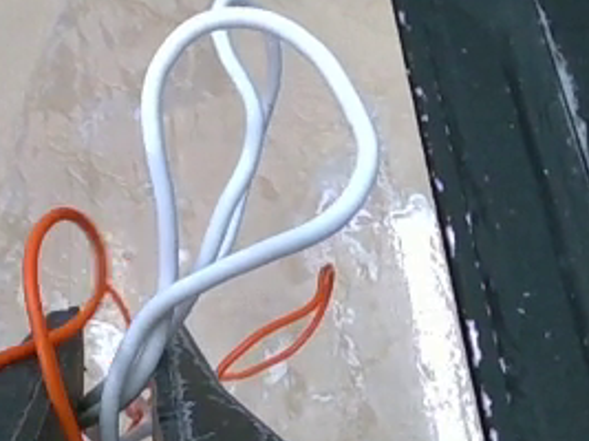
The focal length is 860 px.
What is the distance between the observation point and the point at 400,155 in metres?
0.383

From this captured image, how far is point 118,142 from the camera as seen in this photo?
38.6 centimetres

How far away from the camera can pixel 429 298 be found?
1.160 feet

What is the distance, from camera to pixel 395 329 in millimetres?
348

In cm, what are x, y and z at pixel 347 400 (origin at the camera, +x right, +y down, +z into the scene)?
(1.9, 6.8, 33.5)

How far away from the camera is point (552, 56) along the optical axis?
39.5 cm

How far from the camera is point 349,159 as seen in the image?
38.1 centimetres

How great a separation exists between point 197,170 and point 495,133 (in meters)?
0.128

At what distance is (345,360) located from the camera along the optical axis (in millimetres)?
343

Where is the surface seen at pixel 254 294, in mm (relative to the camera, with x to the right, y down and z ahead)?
(-17, 30, 354)

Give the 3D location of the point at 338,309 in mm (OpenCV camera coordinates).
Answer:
(16, 35, 351)

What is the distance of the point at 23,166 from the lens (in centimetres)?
38.1

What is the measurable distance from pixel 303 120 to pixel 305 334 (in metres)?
0.100

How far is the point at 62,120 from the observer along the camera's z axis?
1.285 feet
